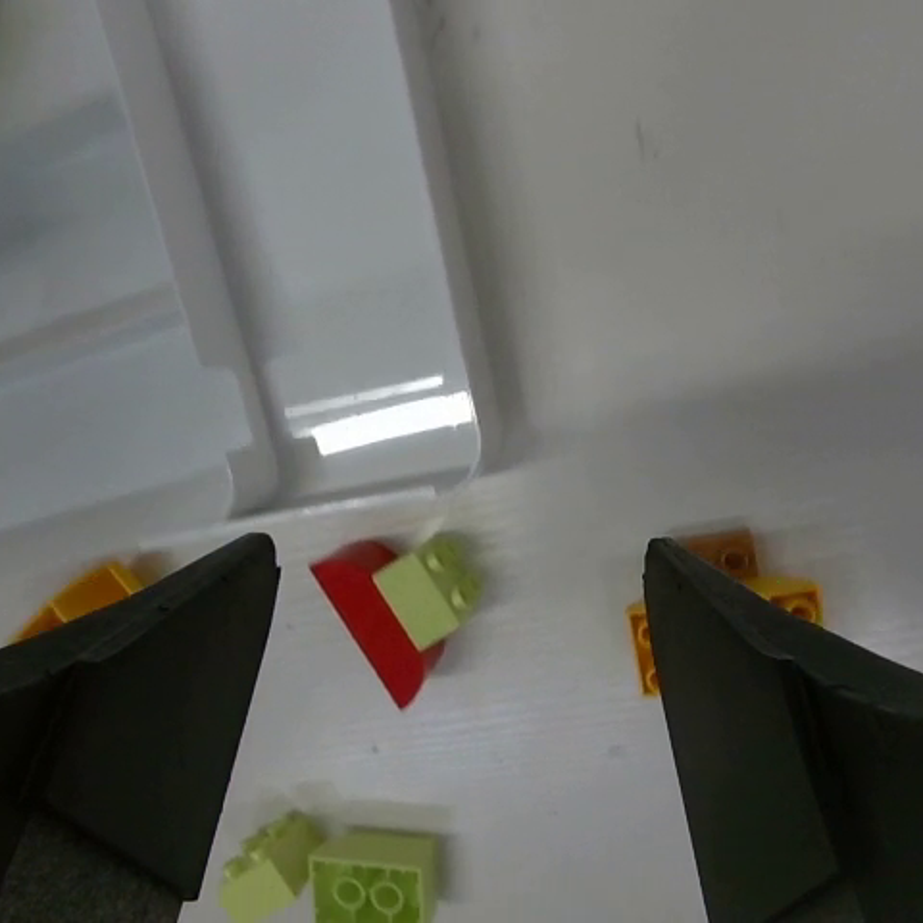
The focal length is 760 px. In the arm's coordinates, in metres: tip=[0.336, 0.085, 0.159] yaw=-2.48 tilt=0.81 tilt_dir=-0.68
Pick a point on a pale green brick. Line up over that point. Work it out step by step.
Pale green brick: at (266, 875)
Spot straight below the gripper: (557, 476)
Error right in the image: about -0.109 m
Error up in the image: about -0.160 m
Image right, in the arm's axes = (cos(yaw), sin(yaw)) = (cos(-2.48), sin(-2.48)) = (-0.789, -0.614)
Image up, in the arm's axes = (-sin(yaw), cos(yaw)) = (0.614, -0.789)
Move = error right * image right + error up * image up = -0.109 * (-0.789, -0.614) + (-0.160) * (0.614, -0.789) = (-0.012, 0.193) m
Target = tip + move = (0.336, 0.085) + (-0.012, 0.193) = (0.324, 0.278) m
Length of the move = sqrt((-0.012)^2 + 0.193^2) = 0.193 m
Lined up before moving (within 0.02 m)? 0.193 >= 0.02, so no
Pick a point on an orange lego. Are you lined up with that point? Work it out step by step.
Orange lego: at (112, 581)
Spot straight below the gripper: (557, 476)
Error right in the image: about -0.173 m
Error up in the image: about -0.044 m
Image right, in the arm's axes = (cos(yaw), sin(yaw)) = (cos(-2.48), sin(-2.48)) = (-0.789, -0.614)
Image up, in the arm's axes = (-sin(yaw), cos(yaw)) = (0.614, -0.789)
Move = error right * image right + error up * image up = -0.173 * (-0.789, -0.614) + (-0.044) * (0.614, -0.789) = (0.109, 0.141) m
Target = tip + move = (0.336, 0.085) + (0.109, 0.141) = (0.445, 0.226) m
Length of the move = sqrt(0.109^2 + 0.141^2) = 0.178 m
Lined up (within 0.02 m)? 0.178 >= 0.02, so no
